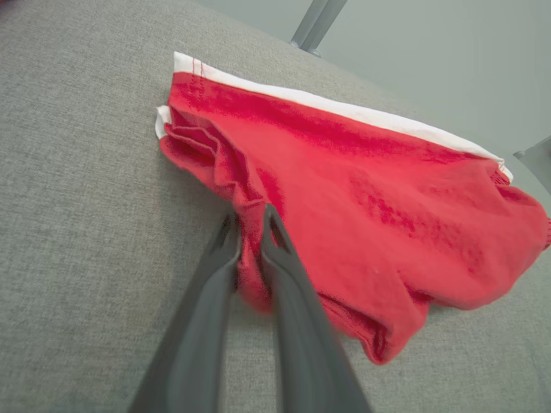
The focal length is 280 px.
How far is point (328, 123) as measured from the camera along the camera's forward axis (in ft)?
0.642

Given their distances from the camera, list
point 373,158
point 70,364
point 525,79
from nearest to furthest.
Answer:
point 70,364 < point 373,158 < point 525,79

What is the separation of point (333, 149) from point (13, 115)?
0.613 feet

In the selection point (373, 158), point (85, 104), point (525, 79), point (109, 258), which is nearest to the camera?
point (109, 258)

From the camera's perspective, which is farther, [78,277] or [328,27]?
[328,27]

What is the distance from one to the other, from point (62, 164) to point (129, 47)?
0.107m

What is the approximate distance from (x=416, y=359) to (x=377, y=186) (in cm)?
10.5

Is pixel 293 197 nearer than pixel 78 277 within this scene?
No

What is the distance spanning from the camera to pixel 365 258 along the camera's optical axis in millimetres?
148

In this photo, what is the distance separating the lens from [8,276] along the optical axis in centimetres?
9.2

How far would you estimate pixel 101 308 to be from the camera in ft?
0.341

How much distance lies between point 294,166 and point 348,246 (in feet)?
0.180

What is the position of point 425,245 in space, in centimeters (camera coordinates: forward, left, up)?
(18.7, -9.3, -2.4)

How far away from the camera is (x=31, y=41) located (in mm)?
140

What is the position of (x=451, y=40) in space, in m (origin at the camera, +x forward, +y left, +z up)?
(0.637, -0.388, 0.368)

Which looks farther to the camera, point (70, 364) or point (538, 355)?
point (538, 355)

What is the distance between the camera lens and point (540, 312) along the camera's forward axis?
0.275 meters

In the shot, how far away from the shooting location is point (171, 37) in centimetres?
20.5

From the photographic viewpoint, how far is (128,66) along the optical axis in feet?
0.546

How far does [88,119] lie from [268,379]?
0.516 ft

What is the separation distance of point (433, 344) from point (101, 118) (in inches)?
9.30

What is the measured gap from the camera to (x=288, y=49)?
28.9cm

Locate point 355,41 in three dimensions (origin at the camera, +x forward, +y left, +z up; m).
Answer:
(0.621, -0.175, 0.363)
